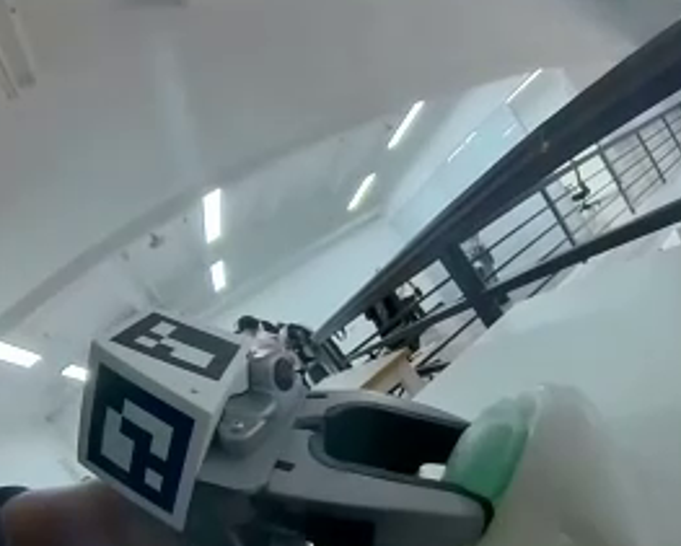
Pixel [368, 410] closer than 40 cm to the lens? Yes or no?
yes

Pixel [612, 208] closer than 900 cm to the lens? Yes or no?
yes

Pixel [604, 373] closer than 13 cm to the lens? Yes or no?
no

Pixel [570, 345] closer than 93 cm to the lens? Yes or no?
yes

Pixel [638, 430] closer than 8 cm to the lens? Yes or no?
no

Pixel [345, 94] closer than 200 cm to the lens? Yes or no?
no

